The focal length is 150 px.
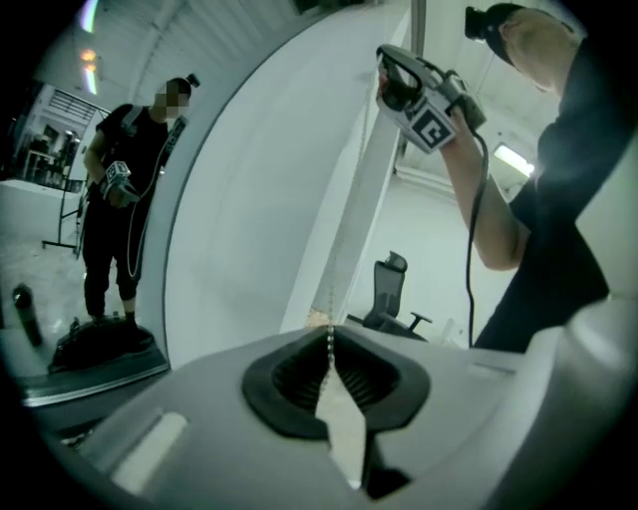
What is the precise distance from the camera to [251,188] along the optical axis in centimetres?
17.2

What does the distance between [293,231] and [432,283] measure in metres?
2.548

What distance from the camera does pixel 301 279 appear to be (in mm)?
163

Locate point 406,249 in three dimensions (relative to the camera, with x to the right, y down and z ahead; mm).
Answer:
(1268, -43, 2149)

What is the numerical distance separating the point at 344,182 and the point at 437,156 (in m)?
2.529

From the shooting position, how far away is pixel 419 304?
79.50 inches

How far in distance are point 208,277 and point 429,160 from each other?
2811 mm

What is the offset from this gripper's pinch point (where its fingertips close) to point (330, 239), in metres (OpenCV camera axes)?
(0.001, -0.072, 0.104)

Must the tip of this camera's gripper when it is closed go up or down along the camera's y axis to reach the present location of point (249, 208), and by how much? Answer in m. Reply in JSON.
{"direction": "up", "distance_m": 0.108}

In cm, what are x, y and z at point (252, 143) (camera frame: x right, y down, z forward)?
(-10.5, -16.0, 18.0)

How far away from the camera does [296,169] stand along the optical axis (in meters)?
0.156

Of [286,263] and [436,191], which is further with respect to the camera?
[436,191]

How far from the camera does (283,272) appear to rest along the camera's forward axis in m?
0.153

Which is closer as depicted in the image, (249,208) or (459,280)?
(249,208)

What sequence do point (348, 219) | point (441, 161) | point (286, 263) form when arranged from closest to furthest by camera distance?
point (286, 263) → point (348, 219) → point (441, 161)

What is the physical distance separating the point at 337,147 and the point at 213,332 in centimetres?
30.0

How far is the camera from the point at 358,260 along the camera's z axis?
91.2 centimetres

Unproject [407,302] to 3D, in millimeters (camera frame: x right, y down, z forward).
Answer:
(1279, 774, 2077)

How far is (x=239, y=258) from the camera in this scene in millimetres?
170

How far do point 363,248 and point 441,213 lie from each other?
6.763 ft

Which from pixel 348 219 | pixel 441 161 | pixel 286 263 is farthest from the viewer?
pixel 441 161

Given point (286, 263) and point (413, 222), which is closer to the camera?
point (286, 263)

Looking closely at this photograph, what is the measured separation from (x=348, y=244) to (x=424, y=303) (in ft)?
6.376

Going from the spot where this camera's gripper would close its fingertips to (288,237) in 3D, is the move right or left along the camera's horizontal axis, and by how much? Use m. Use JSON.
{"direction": "left", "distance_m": 0.045}

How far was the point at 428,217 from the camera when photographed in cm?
207.5

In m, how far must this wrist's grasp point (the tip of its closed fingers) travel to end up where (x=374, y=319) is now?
1.235

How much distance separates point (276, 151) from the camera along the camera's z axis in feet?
0.543
